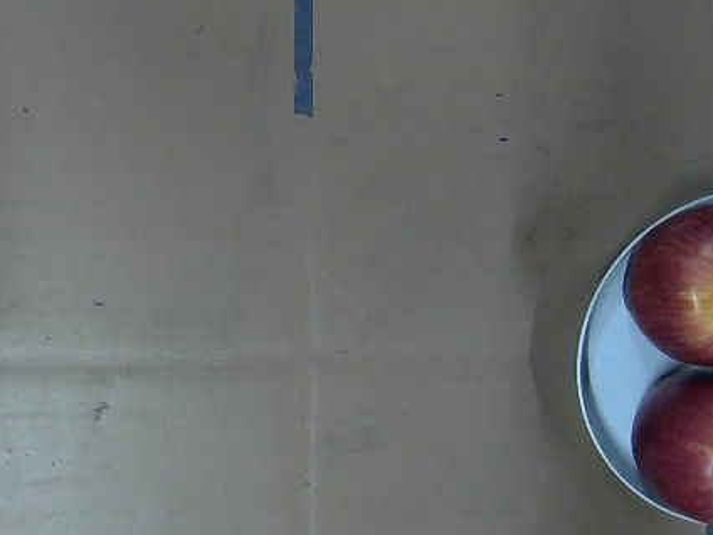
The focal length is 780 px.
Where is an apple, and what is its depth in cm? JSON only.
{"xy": [702, 275], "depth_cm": 36.1}
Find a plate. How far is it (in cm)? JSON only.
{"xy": [619, 364], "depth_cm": 42.7}
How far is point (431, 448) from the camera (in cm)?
44.3
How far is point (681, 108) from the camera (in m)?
0.418
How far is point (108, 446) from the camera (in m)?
0.448
